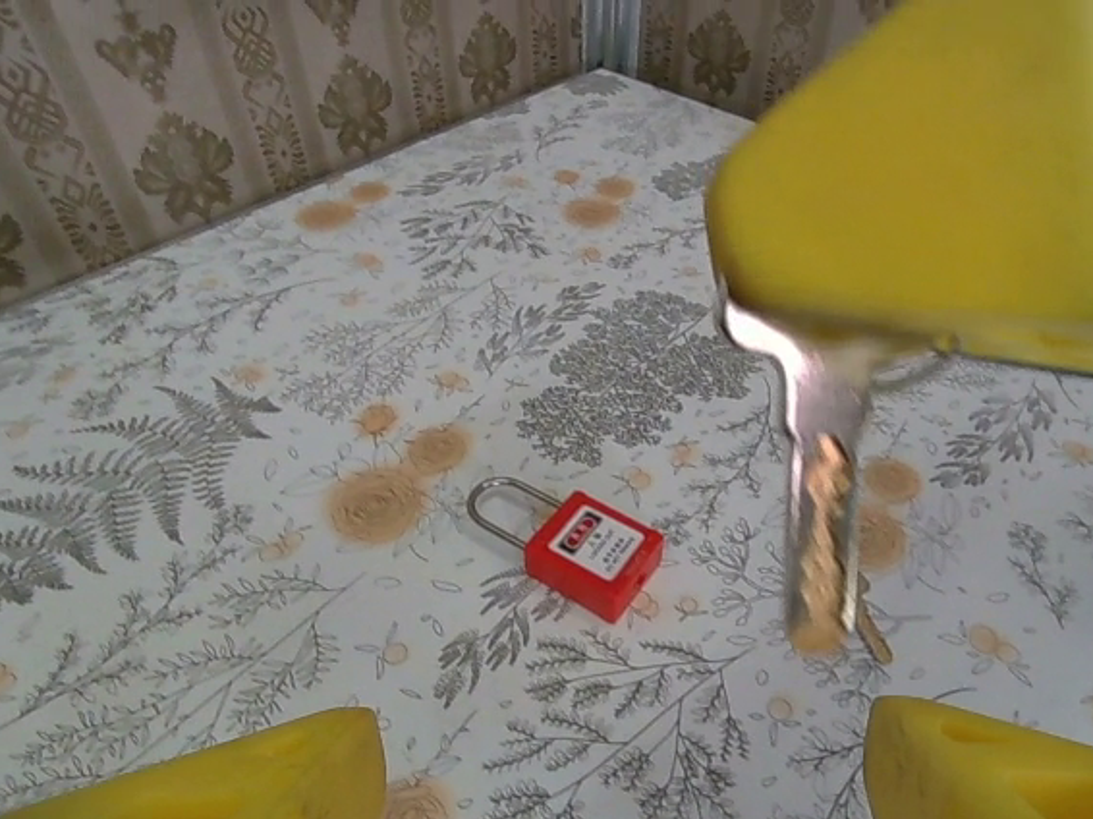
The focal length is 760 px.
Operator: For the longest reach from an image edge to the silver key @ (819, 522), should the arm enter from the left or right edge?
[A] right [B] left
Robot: B
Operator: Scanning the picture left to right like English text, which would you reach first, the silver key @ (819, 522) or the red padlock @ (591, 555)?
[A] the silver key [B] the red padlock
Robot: B
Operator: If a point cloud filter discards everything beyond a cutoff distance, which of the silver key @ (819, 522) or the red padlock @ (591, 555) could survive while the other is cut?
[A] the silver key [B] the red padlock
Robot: A
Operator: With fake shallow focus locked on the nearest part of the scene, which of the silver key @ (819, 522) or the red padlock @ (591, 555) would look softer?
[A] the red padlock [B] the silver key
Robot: A
